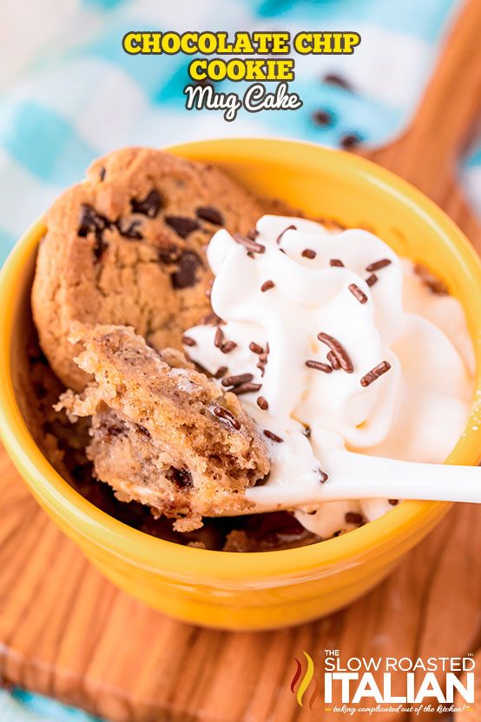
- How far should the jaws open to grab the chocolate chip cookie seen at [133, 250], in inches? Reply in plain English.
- The chocolate chip cookie seen at [133, 250] has a width of 2.0 in.
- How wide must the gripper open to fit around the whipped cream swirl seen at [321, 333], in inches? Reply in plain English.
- The whipped cream swirl seen at [321, 333] measures 2.4 in across.
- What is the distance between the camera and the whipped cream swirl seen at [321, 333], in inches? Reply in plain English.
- The camera sees the whipped cream swirl seen at [321, 333] at a depth of 10.7 in.
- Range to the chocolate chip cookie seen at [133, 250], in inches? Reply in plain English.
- The image puts the chocolate chip cookie seen at [133, 250] at a depth of 11.2 in.
